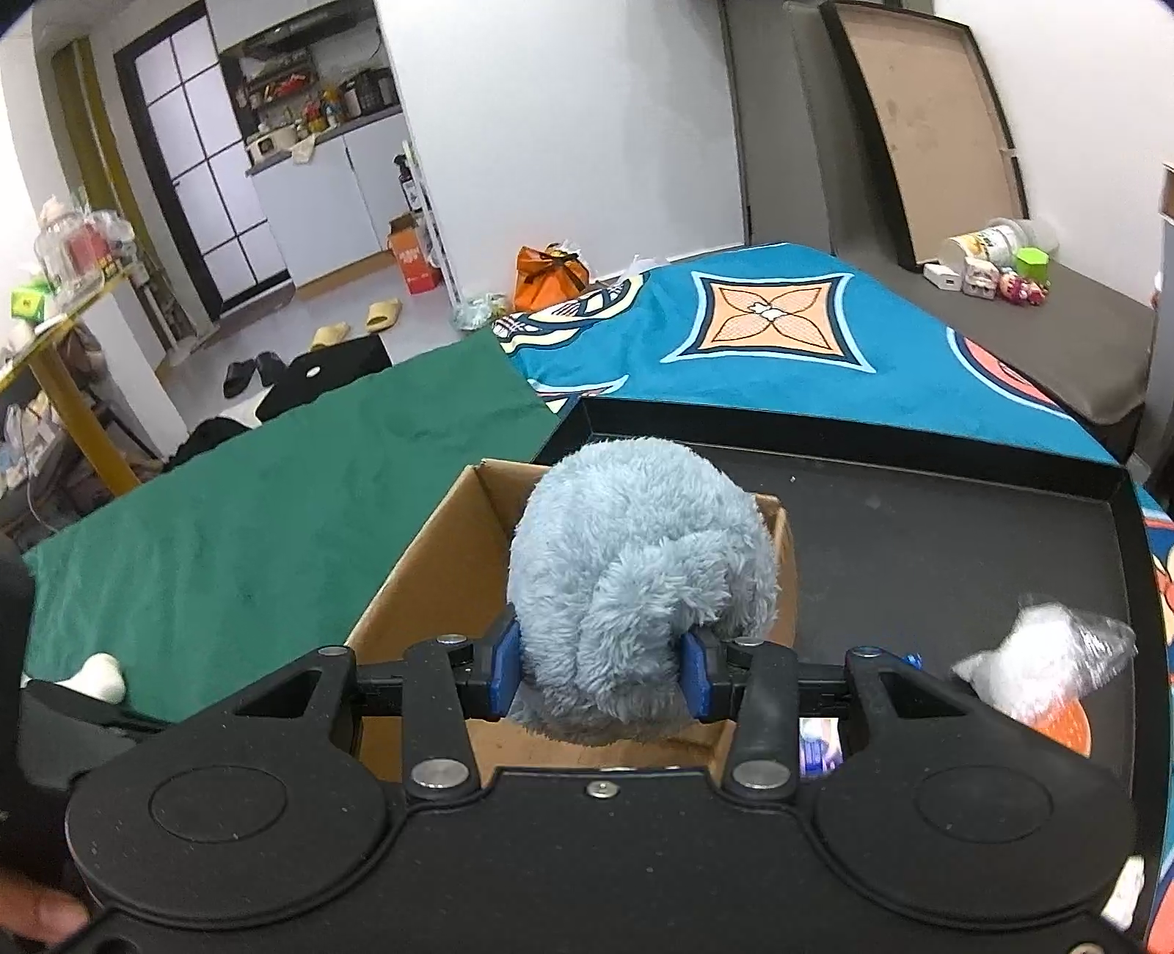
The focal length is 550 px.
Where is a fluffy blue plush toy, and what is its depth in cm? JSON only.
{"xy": [638, 579], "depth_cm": 10.7}
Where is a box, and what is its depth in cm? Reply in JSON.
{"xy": [434, 573], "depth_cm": 23.7}
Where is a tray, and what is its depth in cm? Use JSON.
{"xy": [954, 529], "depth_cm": 28.6}
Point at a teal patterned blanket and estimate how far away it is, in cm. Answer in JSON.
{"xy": [807, 344], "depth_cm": 46.2}
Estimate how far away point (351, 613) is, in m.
0.343
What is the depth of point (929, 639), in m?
0.245
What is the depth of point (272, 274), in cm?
255.8
